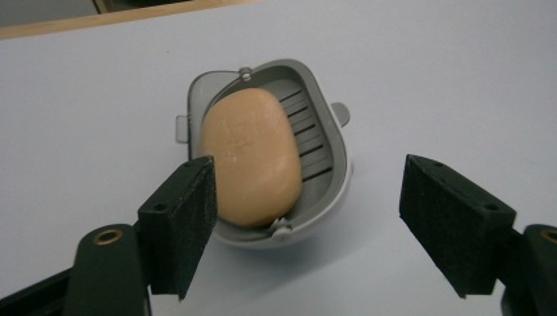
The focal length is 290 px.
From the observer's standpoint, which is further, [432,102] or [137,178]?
[432,102]

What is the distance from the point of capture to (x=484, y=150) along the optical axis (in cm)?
23.3

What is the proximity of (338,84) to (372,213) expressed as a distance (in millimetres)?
137

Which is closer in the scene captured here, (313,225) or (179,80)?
(313,225)

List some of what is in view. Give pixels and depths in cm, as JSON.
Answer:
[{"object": "dish", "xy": [329, 163], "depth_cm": 16.4}, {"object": "soap", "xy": [254, 154], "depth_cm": 15.4}]

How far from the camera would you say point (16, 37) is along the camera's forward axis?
30.5 centimetres

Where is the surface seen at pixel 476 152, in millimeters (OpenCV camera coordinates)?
(161, -5, 231)

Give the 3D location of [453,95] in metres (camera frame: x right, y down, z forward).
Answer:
(0.170, -0.061, 0.276)

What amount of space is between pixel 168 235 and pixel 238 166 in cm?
8.7

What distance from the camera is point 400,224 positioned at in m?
0.188

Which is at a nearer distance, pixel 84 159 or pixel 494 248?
pixel 494 248

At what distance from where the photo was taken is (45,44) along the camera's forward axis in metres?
0.295

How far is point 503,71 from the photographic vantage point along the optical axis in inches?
12.00

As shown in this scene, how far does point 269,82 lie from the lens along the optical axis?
206mm

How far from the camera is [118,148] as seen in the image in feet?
0.712

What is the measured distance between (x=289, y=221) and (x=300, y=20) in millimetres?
293

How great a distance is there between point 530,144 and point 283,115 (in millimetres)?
221

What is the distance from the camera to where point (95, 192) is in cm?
19.3
